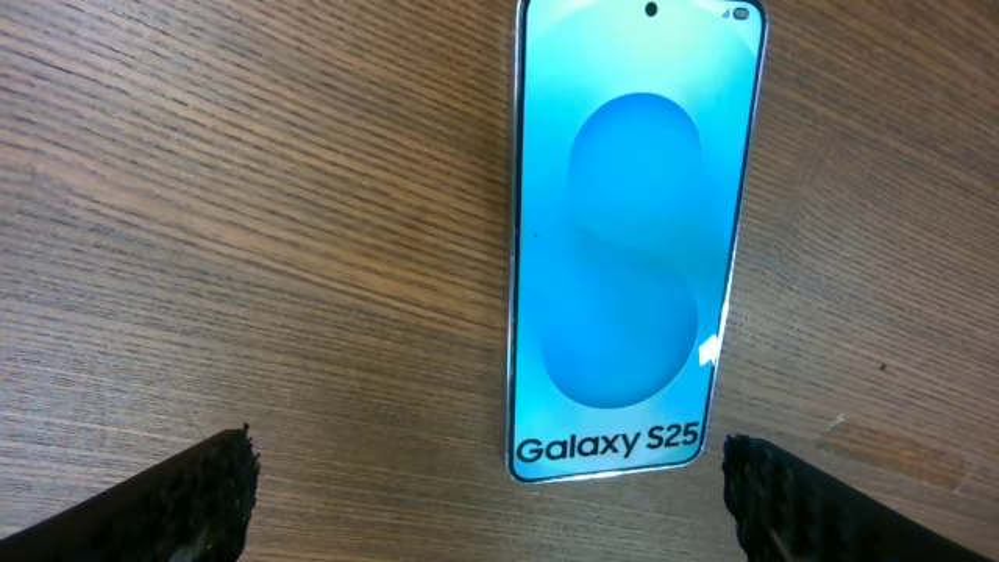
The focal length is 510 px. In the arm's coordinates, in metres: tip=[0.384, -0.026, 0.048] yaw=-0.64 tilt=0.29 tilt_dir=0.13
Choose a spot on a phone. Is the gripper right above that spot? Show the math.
Phone: at (640, 69)
Where the gripper would land: (454, 343)
Error right in the picture ≈ 0.049 m
Error up in the picture ≈ 0.078 m
Picture right, in the arm's axes = (cos(yaw), sin(yaw)) = (cos(-0.64), sin(-0.64)) = (0.802, -0.597)
Picture up, in the arm's axes = (-sin(yaw), cos(yaw)) = (0.597, 0.802)
Move = error right · picture right + error up · picture up = 0.049 · (0.802, -0.597) + 0.078 · (0.597, 0.802) = (0.086, 0.033) m
Goal = tip + move = (0.384, -0.026) + (0.086, 0.033) = (0.470, 0.007) m
Length of the move = √(0.086² + 0.033²) = 0.092 m
Lined up (within 0.02 m)? 0.092 ≥ 0.02, so no
